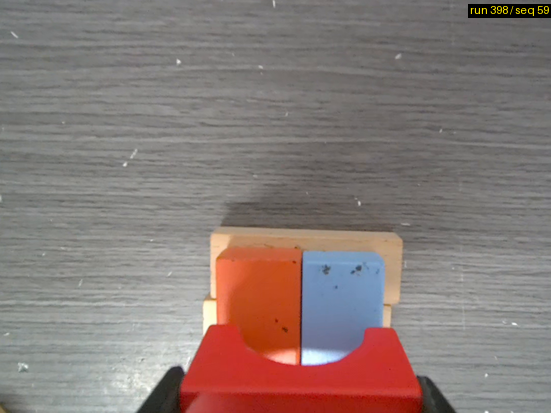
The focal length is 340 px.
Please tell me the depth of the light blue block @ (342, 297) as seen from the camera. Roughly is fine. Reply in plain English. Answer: 12 centimeters or so.
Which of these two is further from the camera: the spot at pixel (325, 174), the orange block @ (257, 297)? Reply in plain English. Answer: It's the spot at pixel (325, 174).
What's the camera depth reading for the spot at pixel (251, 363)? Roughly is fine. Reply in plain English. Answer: Around 9 centimeters.
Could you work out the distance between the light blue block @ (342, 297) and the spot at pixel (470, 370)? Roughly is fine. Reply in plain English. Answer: Around 8 centimeters, point to point.
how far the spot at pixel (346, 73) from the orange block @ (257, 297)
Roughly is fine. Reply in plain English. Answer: approx 9 centimeters
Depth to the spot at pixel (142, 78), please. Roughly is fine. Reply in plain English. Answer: 14 centimeters from the camera.
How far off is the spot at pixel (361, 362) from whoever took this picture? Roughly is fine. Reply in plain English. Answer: Around 9 centimeters.
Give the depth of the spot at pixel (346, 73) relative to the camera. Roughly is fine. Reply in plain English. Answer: I'd say 13 centimeters.
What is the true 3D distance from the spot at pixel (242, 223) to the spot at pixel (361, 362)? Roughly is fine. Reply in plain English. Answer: They're about 8 centimeters apart.
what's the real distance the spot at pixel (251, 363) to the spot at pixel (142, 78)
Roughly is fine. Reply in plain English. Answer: Somewhere around 11 centimeters.
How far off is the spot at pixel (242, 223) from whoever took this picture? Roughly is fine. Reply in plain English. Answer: Looks like 15 centimeters.
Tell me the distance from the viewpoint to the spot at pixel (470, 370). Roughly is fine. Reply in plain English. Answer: Looks like 14 centimeters.
